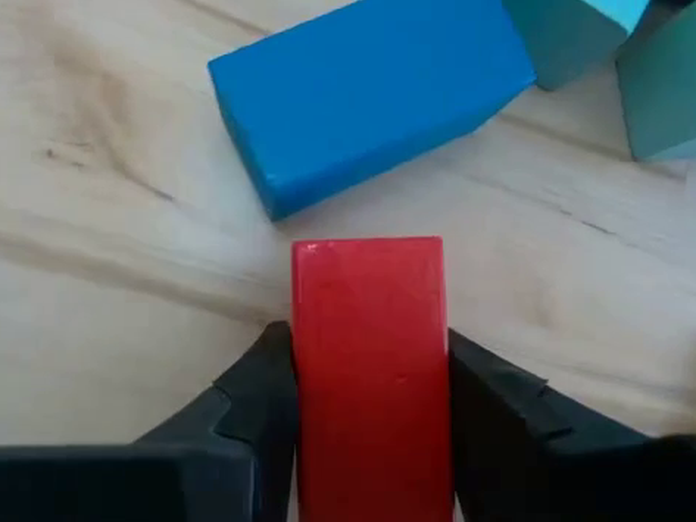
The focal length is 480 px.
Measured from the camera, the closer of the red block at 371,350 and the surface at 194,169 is the red block at 371,350.
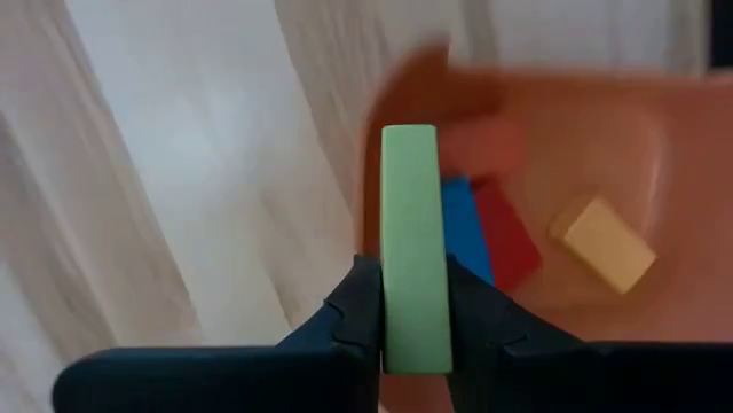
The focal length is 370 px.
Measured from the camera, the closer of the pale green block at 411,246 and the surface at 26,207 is the pale green block at 411,246.
